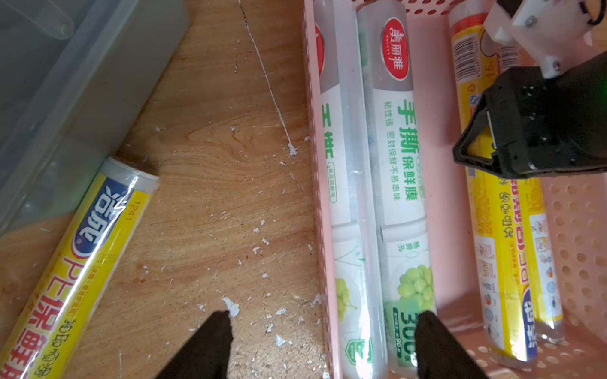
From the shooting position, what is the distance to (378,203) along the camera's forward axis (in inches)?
9.70

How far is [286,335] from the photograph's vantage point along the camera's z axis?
0.28m

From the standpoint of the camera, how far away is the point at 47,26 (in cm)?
12.8

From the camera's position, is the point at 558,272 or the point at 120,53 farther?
the point at 558,272

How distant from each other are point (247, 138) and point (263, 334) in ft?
0.55

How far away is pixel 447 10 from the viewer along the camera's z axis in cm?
27.2

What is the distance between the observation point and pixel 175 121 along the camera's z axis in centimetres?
26.2

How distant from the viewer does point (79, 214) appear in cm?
22.0

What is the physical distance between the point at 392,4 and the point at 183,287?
0.30 meters

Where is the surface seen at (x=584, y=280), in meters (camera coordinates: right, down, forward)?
(0.269, 0.081, 0.272)

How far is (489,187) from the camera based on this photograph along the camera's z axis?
0.837 ft

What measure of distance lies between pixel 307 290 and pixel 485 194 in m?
0.18

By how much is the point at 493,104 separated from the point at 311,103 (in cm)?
13.8

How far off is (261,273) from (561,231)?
30.2 cm

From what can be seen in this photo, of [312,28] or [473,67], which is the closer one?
[312,28]

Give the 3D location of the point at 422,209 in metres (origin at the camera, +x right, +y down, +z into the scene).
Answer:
(0.103, 0.016, 0.246)

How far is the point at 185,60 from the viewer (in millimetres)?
263

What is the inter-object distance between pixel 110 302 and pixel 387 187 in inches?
9.75

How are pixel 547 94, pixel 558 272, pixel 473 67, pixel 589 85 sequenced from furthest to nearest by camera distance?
1. pixel 558 272
2. pixel 473 67
3. pixel 547 94
4. pixel 589 85

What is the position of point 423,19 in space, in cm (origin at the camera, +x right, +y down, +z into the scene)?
(12.6, -16.7, 28.2)

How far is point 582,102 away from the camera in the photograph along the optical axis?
165 millimetres

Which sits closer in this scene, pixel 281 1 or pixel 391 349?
pixel 391 349

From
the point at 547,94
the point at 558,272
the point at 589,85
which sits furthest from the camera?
the point at 558,272
